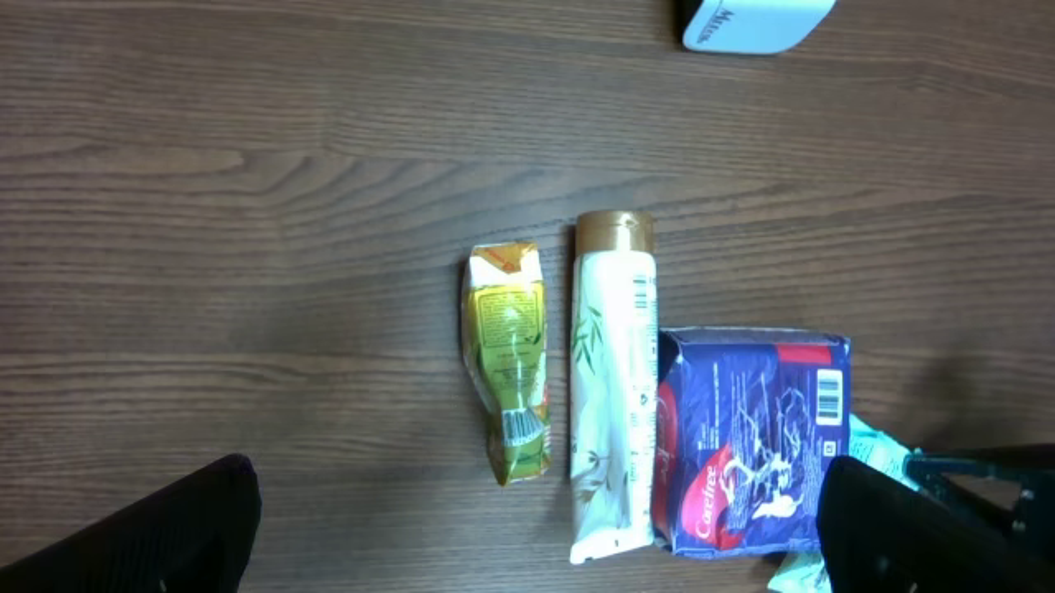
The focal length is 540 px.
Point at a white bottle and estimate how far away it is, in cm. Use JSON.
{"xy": [614, 302], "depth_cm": 30.8}
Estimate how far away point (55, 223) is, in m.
0.306
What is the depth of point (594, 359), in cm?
31.4
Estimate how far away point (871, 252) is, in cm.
39.4
